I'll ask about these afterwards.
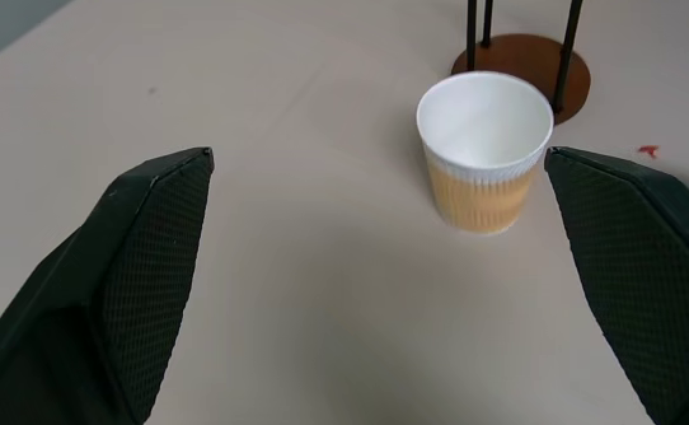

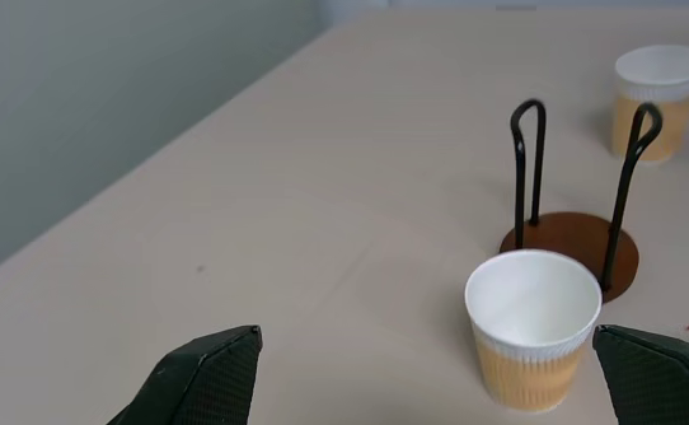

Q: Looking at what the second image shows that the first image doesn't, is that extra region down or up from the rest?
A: Up.
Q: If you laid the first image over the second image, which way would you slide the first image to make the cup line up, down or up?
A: Down.
